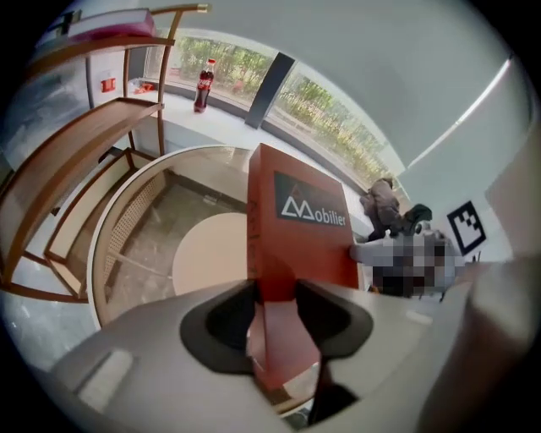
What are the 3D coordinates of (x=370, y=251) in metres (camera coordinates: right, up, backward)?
(0.120, -0.044, -0.134)

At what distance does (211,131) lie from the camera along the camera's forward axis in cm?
40.2

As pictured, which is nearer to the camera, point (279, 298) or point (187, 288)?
point (279, 298)

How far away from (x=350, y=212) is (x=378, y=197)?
0.943 ft

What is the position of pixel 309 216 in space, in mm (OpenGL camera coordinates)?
(37, 0, -128)

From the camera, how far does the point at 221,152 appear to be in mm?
302

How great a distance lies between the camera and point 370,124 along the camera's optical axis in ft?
1.81

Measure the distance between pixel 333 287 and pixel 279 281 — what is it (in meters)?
0.04

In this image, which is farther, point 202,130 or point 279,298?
point 202,130

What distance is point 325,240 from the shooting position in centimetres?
13.2

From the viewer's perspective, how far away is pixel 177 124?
13.28 inches

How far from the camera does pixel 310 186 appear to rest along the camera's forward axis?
13.9 cm

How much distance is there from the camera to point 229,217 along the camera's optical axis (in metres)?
0.45

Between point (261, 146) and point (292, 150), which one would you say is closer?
point (261, 146)

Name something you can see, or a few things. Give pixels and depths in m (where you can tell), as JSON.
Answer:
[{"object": "cola bottle", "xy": [203, 84]}, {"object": "book", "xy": [295, 223], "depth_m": 0.118}]

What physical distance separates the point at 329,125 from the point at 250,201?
806 millimetres

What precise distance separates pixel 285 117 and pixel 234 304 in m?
0.82

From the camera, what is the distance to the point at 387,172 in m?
0.77
